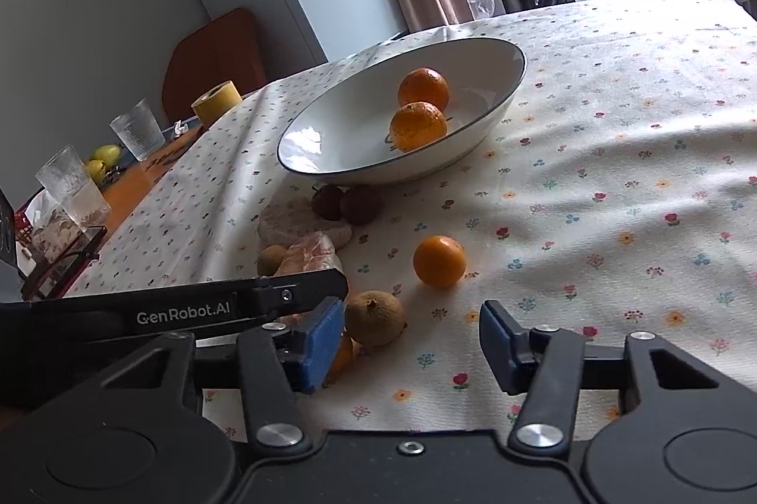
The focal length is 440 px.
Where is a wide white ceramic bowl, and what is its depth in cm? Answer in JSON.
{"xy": [339, 142], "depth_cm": 38.0}
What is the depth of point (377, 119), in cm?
39.6
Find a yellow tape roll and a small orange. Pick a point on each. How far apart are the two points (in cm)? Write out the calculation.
Yellow tape roll: at (224, 97), depth ≈ 65.5 cm
Small orange: at (439, 255), depth ≈ 20.7 cm
Offset across the image ≈ 36.6 cm
Depth offset = 65.5 - 20.7 = 44.8 cm
Distance = √(offset across the image² + depth offset²) = √(36.6² + 44.8²) = 57.8 cm
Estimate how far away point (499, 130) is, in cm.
31.4
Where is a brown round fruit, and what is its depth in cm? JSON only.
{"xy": [373, 314], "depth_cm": 19.2}
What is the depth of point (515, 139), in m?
0.30
